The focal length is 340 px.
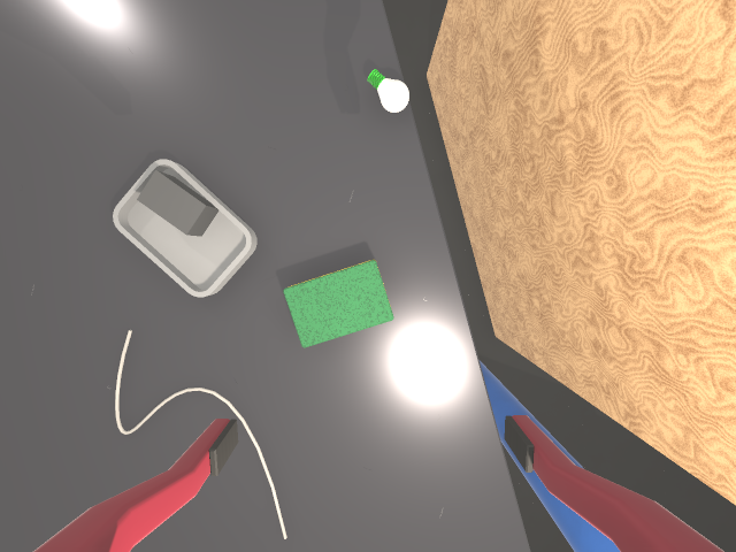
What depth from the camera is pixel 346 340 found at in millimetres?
372

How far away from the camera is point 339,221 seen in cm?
36.2

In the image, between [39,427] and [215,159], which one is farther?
[39,427]

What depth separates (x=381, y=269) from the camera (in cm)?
36.5

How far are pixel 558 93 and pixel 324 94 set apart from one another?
364mm

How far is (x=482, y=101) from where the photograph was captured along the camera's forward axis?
29.67 inches

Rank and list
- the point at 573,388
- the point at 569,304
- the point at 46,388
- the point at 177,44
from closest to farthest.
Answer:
1. the point at 177,44
2. the point at 46,388
3. the point at 569,304
4. the point at 573,388

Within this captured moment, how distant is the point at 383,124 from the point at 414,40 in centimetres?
98.2

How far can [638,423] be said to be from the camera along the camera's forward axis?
0.53 metres

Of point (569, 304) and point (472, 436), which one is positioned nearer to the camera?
point (472, 436)

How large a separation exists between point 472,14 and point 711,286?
2.163 ft

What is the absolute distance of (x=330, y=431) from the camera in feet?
1.25

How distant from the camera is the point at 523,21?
528 mm

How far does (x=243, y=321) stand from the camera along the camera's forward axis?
0.37 metres

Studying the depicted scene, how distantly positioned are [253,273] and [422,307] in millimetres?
189

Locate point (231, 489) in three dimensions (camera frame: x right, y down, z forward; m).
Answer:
(-0.157, 0.246, 0.387)

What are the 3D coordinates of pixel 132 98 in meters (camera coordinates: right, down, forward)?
(-0.250, -0.189, 0.358)
